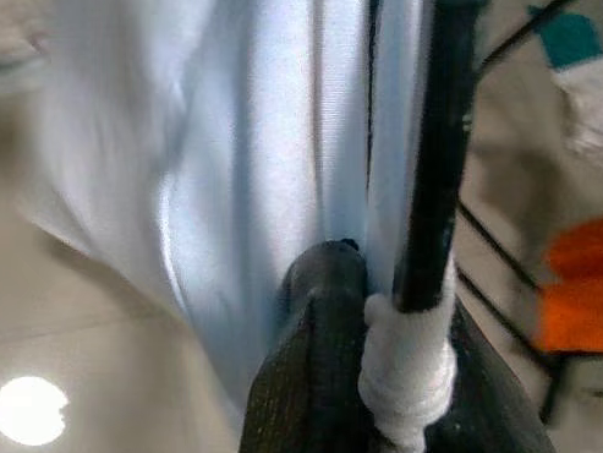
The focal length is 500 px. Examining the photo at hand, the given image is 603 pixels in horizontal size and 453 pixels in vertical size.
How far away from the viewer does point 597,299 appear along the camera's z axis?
0.829 m

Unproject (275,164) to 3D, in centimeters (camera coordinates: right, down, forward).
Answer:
(-0.5, -1.2, 9.7)

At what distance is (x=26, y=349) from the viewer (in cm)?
72.1

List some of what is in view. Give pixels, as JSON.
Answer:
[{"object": "black bar", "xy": [440, 120]}]

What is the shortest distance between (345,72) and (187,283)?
6.0 cm

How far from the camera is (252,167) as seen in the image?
9.9 cm

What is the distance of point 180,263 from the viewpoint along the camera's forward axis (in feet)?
0.393

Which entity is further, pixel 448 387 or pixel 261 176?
pixel 261 176

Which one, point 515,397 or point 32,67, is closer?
point 515,397

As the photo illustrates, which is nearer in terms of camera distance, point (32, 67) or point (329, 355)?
point (329, 355)

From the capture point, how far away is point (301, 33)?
9.6cm

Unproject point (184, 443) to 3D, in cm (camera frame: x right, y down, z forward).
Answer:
(-17.9, 33.3, 76.3)

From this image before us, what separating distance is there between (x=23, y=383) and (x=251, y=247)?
29.42 inches

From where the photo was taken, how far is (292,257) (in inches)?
3.69

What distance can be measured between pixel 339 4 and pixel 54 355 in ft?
2.533

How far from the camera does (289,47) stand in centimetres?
9.7

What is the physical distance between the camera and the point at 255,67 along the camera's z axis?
100 mm
